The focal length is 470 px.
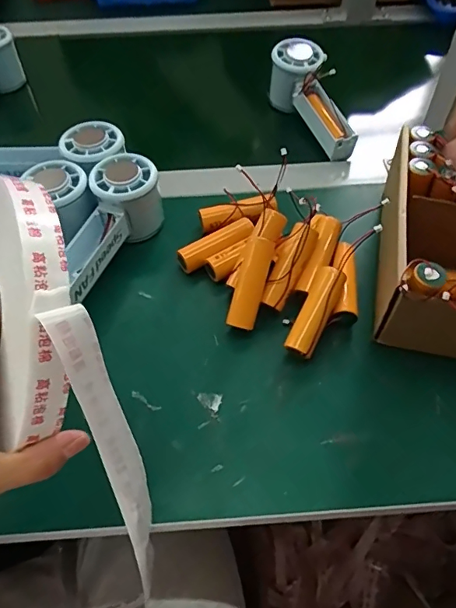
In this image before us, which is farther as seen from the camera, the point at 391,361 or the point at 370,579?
the point at 370,579

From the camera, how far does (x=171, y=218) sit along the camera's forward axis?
1.471 ft

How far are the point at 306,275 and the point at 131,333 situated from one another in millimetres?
150

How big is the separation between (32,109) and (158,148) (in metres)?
0.464

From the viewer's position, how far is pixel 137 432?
340mm

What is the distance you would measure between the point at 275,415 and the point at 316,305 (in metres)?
0.088

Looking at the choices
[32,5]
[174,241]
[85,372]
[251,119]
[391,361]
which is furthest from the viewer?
[251,119]

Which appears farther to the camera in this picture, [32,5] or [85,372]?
[32,5]

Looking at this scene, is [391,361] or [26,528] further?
[391,361]

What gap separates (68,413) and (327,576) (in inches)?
25.98

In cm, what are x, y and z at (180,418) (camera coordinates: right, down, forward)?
(-3.4, 8.2, 34.0)

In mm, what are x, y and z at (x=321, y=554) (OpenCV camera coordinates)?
(149, 398, 751)

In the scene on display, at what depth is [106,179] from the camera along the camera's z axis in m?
0.400

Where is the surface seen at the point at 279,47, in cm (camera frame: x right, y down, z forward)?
(5.7, -28.4, 52.4)

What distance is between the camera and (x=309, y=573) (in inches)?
28.71

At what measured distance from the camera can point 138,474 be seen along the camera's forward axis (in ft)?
0.847

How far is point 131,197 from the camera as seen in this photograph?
1.285ft

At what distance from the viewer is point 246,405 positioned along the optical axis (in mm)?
344

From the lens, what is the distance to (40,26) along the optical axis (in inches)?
26.68

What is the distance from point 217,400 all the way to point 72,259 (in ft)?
0.550

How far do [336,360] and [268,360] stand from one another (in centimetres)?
5.2

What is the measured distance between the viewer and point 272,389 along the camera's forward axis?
0.353 metres

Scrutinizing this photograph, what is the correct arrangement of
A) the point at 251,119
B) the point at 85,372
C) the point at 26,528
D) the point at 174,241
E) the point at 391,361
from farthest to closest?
1. the point at 251,119
2. the point at 174,241
3. the point at 391,361
4. the point at 26,528
5. the point at 85,372
